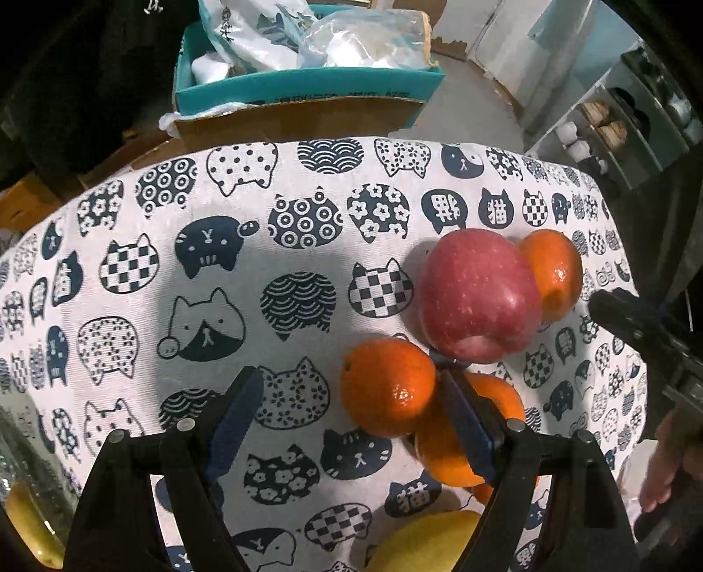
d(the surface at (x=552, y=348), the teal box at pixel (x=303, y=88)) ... 36.4 cm
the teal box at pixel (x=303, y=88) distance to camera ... 23.4 cm
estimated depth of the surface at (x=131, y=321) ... 10.7 cm
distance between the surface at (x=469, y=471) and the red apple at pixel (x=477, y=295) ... 8.2 cm
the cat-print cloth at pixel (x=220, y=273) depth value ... 12.9 cm
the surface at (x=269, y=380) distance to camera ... 12.8 cm
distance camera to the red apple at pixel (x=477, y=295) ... 10.6 cm
